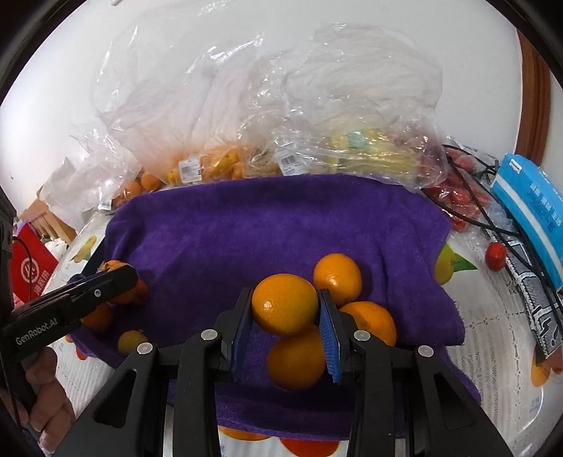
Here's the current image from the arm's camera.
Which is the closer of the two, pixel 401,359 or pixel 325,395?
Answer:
pixel 401,359
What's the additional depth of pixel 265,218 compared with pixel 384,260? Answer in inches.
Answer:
2.6
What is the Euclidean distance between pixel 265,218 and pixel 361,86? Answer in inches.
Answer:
6.2
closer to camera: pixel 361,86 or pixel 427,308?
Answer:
pixel 427,308
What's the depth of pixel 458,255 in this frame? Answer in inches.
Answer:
5.9
